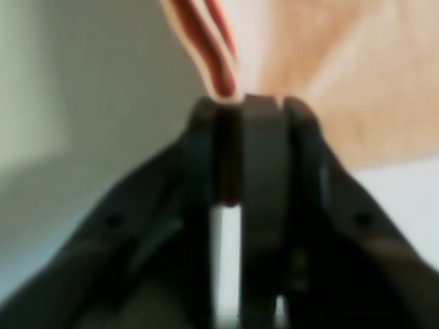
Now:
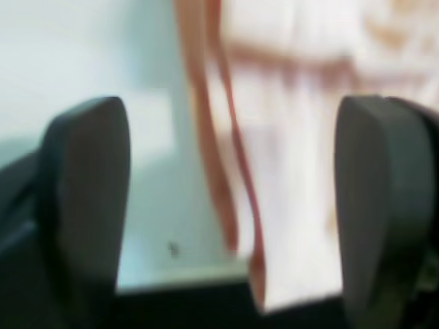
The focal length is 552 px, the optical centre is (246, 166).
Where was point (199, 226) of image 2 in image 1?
hidden
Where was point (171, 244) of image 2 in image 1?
hidden
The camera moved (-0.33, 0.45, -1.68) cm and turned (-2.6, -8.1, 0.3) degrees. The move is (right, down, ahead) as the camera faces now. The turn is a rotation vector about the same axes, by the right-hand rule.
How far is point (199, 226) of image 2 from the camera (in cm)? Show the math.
Same point in image 1: hidden, so can't triangulate
Estimated depth ≈ 15.9 cm
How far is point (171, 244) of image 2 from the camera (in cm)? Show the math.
Same point in image 1: hidden, so can't triangulate
Estimated depth ≈ 16.0 cm
